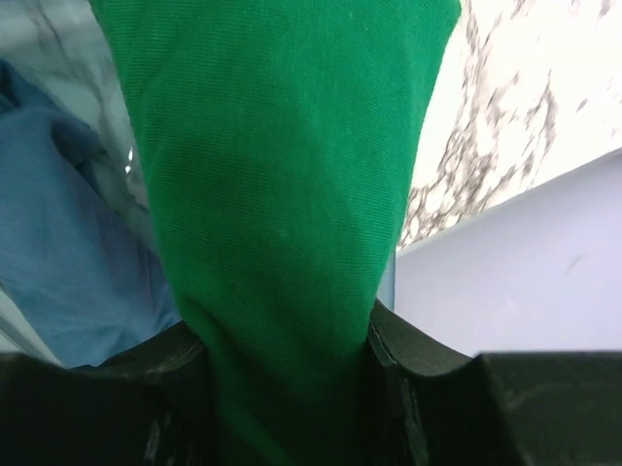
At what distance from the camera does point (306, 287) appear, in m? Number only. 0.084
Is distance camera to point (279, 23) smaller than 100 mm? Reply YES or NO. YES
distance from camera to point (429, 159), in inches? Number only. 13.4
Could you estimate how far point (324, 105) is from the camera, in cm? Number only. 8.1
